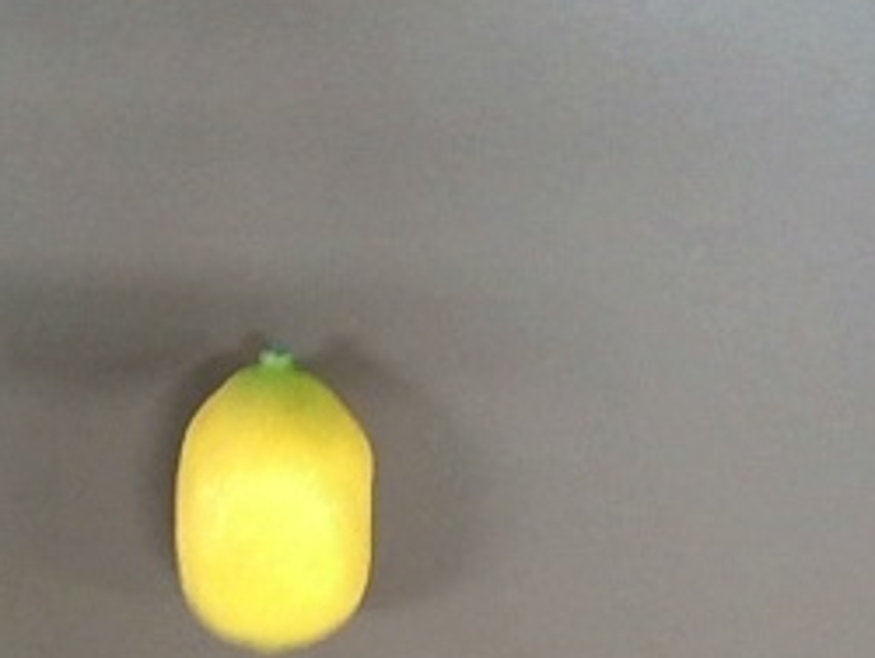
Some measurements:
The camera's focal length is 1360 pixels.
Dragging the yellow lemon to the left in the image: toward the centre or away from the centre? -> Away from the centre
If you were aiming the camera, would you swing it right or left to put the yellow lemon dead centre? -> Left
